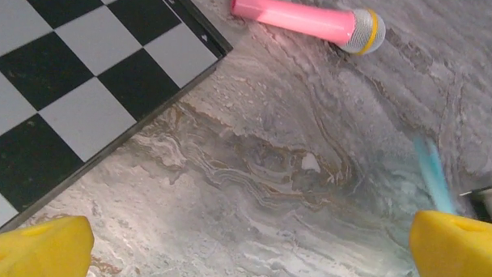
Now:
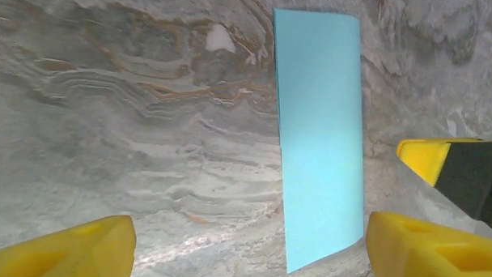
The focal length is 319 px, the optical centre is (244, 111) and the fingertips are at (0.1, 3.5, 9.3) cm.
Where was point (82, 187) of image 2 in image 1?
[219, 242]
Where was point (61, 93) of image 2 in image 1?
[218, 180]
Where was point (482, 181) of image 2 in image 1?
out of view
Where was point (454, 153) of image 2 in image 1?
out of view
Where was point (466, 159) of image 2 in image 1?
out of view
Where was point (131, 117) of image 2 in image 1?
[253, 203]
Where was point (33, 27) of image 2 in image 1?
[212, 143]
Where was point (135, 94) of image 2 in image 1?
[257, 189]
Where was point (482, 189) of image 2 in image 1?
out of view
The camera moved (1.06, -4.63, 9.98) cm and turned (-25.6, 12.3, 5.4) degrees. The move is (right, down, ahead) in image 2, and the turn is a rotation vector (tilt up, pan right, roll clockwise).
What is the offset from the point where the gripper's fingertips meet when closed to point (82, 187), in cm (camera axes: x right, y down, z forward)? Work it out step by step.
In image 1: (219, 242)
Lens distortion: small
With the camera's turn undone = (219, 242) rotated by (25.6, -12.3, -5.4) degrees = (157, 99)
Shift in y = 99 − 187 = -88 px
Pixels from centre = 99 − 111 = -12 px
Depth = (focal length × move down − pixels from centre × move ahead) ÷ shift = (319 × (-4.63) − (-12) × 9.98) ÷ (-88) = (-1476.97 − (-119.76)) ÷ (-88) = -1357.21 ÷ (-88) = 15.4 cm
Right of the camera = (x − centre x) × depth ÷ focal length = (82 − 244) × 15.4 ÷ 319 = -7.8 cm
Down from the camera = (y − centre y) × depth ÷ focal length = (187 − 111) × 15.4 ÷ 319 = 3.7 cm
From the fingertips = (right, down, depth) − fingertips = (-7.8, 3.7, 15.4) − (0.1, 3.5, 9.3) = (-7.9, 0.2, 6.1) cm
Between the fingers? no
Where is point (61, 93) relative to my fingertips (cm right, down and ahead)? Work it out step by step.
In image 1: (218, 180)
Lens distortion: small
With the camera's turn undone = (218, 180) rotated by (25.6, -12.3, -5.4) degrees = (146, 40)
Shift in x = 146 − 61 = 85 px
Pixels from centre = 146 − 244 = -98 px
Depth = (focal length × move right − pixels from centre × move ahead) ÷ shift = (319 × 1.06 − (-98) × 9.98) ÷ 85 = (338.14 − (-978.04)) ÷ 85 = 1316.18 ÷ 85 = 15.5 cm
Right of the camera = (x − centre x) × depth ÷ focal length = (61 − 244) × 15.5 ÷ 319 = -8.9 cm
Down from the camera = (y − centre y) × depth ÷ focal length = (93 − 111) × 15.5 ÷ 319 = -0.9 cm
From the fingertips = (right, down, depth) − fingertips = (-8.9, -0.9, 15.5) − (0.1, 3.5, 9.3) = (-9.0, -4.4, 6.2) cm
Between the fingers? no
